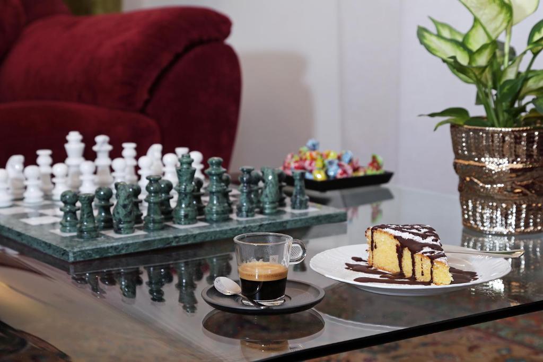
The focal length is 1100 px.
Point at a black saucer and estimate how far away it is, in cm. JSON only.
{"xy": [291, 303], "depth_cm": 110.0}
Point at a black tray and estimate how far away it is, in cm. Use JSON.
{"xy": [343, 182], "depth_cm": 192.6}
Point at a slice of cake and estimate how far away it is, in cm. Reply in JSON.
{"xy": [408, 252], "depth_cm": 119.9}
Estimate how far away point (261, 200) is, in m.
1.581
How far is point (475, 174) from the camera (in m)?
1.489
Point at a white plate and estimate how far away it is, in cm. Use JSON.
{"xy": [459, 262], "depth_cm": 125.8}
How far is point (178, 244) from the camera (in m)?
1.429
